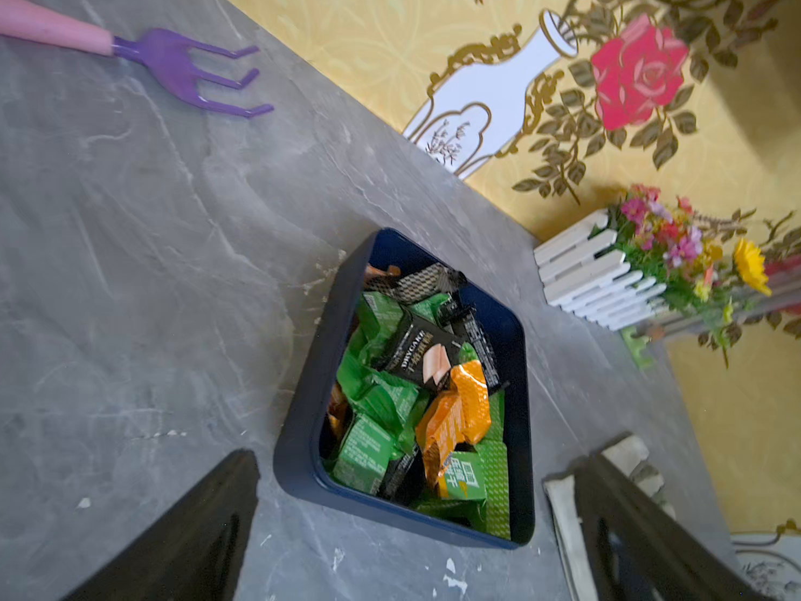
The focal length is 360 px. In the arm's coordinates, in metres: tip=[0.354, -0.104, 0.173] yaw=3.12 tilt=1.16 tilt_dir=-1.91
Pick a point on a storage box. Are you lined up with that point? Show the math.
Storage box: at (301, 473)
Where the gripper would land if lowered vertically: (242, 502)
Gap right in the image ≈ 0.020 m
Gap up in the image ≈ 0.011 m
Image right, in the arm's axes = (cos(yaw), sin(yaw)) = (cos(3.12), sin(3.12)) = (-1.000, 0.022)
Image up, in the arm's axes = (-sin(yaw), cos(yaw)) = (-0.022, -1.000)
Move = gap right · image right + gap up · image up = 0.020 · (-1.000, 0.022) + 0.011 · (-0.022, -1.000) = (-0.020, -0.011) m
New position = tip + move = (0.354, -0.104) + (-0.020, -0.011) = (0.334, -0.115) m
Length of the move = √((-0.020)² + (-0.011)²) = 0.023 m
Lined up (within 0.02 m)? 0.023 ≥ 0.02, so no
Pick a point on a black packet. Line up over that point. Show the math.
Black packet: at (419, 336)
Where the gripper would land if lowered vertically: (242, 502)
Gap right in the image ≈ 0.083 m
Gap up in the image ≈ 0.095 m
Image right, in the arm's axes = (cos(yaw), sin(yaw)) = (cos(3.12), sin(3.12)) = (-1.000, 0.022)
Image up, in the arm's axes = (-sin(yaw), cos(yaw)) = (-0.022, -1.000)
Move = gap right · image right + gap up · image up = 0.083 · (-1.000, 0.022) + 0.095 · (-0.022, -1.000) = (-0.085, -0.093) m
New position = tip + move = (0.354, -0.104) + (-0.085, -0.093) = (0.269, -0.197) m
Length of the move = √((-0.085)² + (-0.093)²) = 0.126 m
Already lined up (within 0.02 m)? 0.126 ≥ 0.02, so no
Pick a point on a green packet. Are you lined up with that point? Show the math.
Green packet: at (365, 451)
Where the gripper would land if lowered vertically: (242, 502)
Gap right in the image ≈ 0.062 m
Gap up in the image ≈ 0.026 m
Image right, in the arm's axes = (cos(yaw), sin(yaw)) = (cos(3.12), sin(3.12)) = (-1.000, 0.022)
Image up, in the arm's axes = (-sin(yaw), cos(yaw)) = (-0.022, -1.000)
Move = gap right · image right + gap up · image up = 0.062 · (-1.000, 0.022) + 0.026 · (-0.022, -1.000) = (-0.063, -0.025) m
New position = tip + move = (0.354, -0.104) + (-0.063, -0.025) = (0.291, -0.129) m
Length of the move = √((-0.063)² + (-0.025)²) = 0.068 m
Lined up (within 0.02 m)? 0.068 ≥ 0.02, so no
